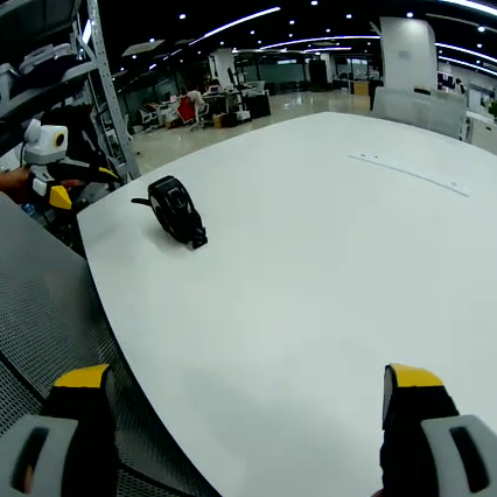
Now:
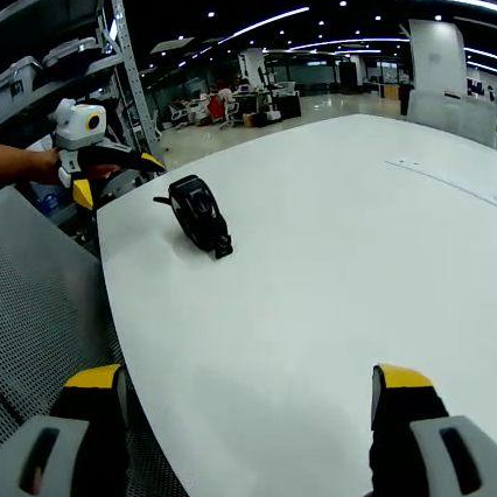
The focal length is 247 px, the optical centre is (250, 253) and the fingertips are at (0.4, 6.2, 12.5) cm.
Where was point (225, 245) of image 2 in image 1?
[200, 236]
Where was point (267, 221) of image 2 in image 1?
[238, 215]
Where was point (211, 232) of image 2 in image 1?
[187, 226]
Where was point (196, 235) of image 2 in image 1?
[174, 228]
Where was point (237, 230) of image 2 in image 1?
[211, 224]
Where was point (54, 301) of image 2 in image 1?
[50, 296]
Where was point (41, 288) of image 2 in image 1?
[37, 284]
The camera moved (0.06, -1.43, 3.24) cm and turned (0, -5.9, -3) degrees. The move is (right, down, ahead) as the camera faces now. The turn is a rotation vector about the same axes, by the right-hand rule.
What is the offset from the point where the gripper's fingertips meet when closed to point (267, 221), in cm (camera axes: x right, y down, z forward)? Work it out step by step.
Same point in image 1: (238, 215)
Lens distortion: small
Corrected for the turn = (238, 215) rotated by (0, 5.9, 3) degrees = (265, 215)
Disparity in y = 215 - 221 = -6 px, too small to triangulate
Depth by eye: about 34.6 cm
Right of the camera = (x - centre x) * depth / focal length = (267 - 250) * 34.6 / 247 = 2.4 cm
Down from the camera = (y - centre y) * depth / focal length = (221 - 253) * 34.6 / 247 = -4.5 cm
From the fingertips = (right, down, depth) - fingertips = (2.4, -4.5, 34.6) - (0.4, 6.2, 12.5) = (2.0, -10.7, 22.1) cm
Between the fingers? no
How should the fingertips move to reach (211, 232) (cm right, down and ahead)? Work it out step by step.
Same point in image 1: (187, 226)
Lens distortion: small
Corrected for the turn = (187, 226) rotated by (0, 5.9, 3) degrees = (215, 224)
Disparity in y = 224 - 232 = -8 px, too small to triangulate
Depth by eye: about 30.1 cm
Right of the camera = (x - centre x) * depth / focal length = (211 - 250) * 30.1 / 247 = -4.8 cm
Down from the camera = (y - centre y) * depth / focal length = (232 - 253) * 30.1 / 247 = -2.6 cm
From the fingertips = (right, down, depth) - fingertips = (-4.8, -2.6, 30.1) - (0.4, 6.2, 12.5) = (-5.2, -8.8, 17.6) cm
Between the fingers? no
